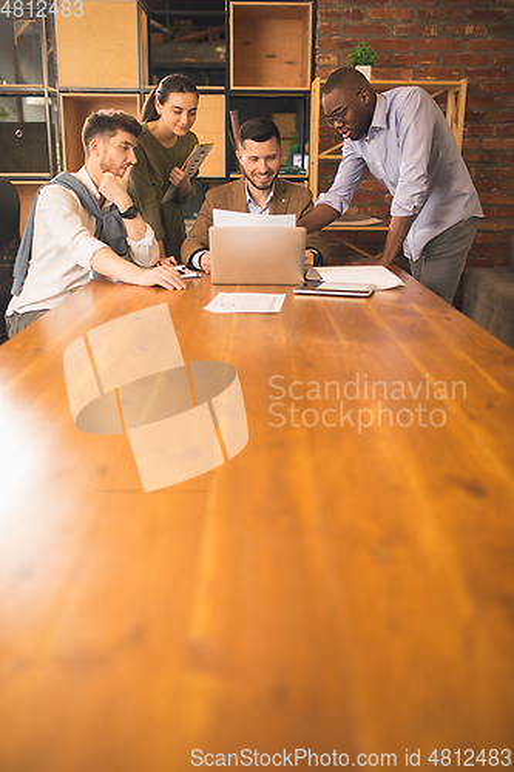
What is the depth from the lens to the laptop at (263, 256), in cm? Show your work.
Edge pixels: (210, 255), (304, 256)
Real span across the line of sight ≈ 29.2 cm
Apparent span = √((304 - 210)² + (256 - 255)²) = 94 px
Focal length ≈ 560 px
Depth = focal length · real span / apparent span = 560 · 29.2 / 94 = 174.0 cm
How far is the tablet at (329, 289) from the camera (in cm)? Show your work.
Edge pixels: (295, 288), (374, 292)
Real span across the line of sight ≈ 22.9 cm
Apparent span = √((374 - 295)² + (292 - 288)²) = 79 px
Depth = focal length · real span / apparent span = 560 · 22.9 / 79 = 162.3 cm
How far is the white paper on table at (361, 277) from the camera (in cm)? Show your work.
Edge pixels: (307, 277), (399, 277)
Real span across the line of sight ≈ 30.7 cm
Apparent span = 399 - 307 = 92 px
Depth = focal length · real span / apparent span = 560 · 30.7 / 92 = 186.9 cm
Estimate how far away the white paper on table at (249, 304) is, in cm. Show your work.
Edge pixels: (208, 303), (283, 302)
Real span across the line of sight ≈ 20.2 cm
Apparent span = √((283 - 208)² + (303 - 302)²) = 75 px
Depth = focal length · real span / apparent span = 560 · 20.2 / 75 = 150.8 cm
